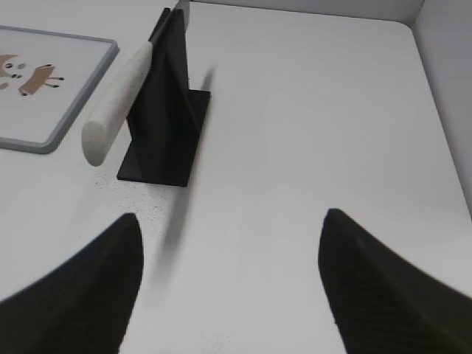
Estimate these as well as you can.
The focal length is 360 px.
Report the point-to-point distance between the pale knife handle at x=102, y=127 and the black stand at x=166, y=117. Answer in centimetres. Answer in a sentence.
Taking depth into account, the pale knife handle at x=102, y=127 and the black stand at x=166, y=117 are 13.9 cm apart.
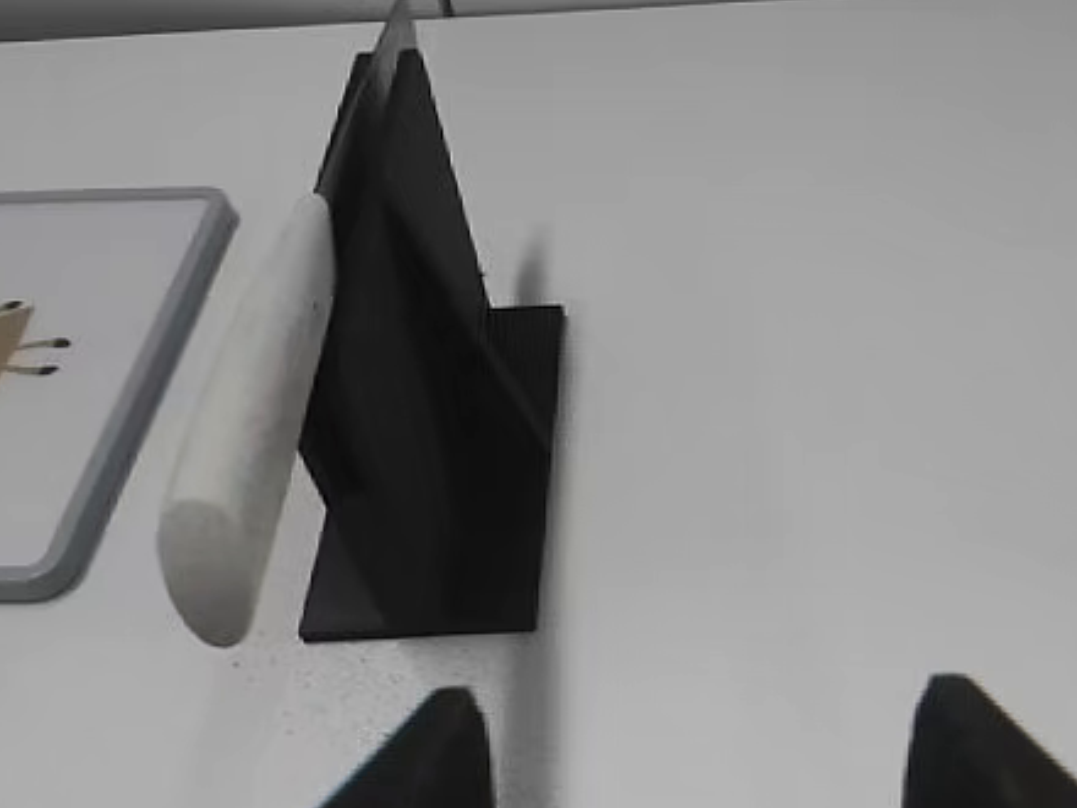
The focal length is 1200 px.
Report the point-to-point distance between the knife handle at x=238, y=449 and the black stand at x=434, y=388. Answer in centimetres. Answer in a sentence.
Taking depth into account, the knife handle at x=238, y=449 and the black stand at x=434, y=388 are 13.8 cm apart.
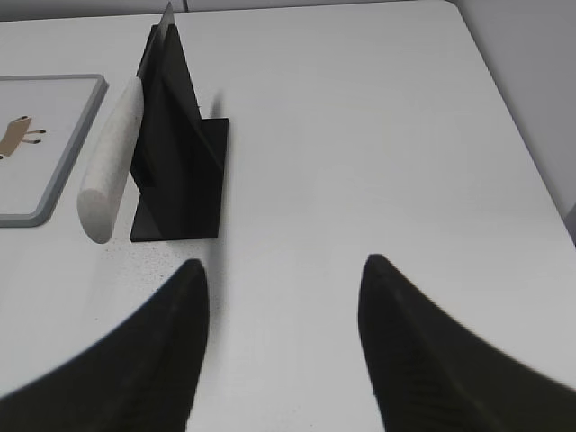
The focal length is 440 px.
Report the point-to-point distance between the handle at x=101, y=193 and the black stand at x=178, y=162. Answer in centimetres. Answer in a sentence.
Taking depth into account, the handle at x=101, y=193 and the black stand at x=178, y=162 are 14.4 cm apart.
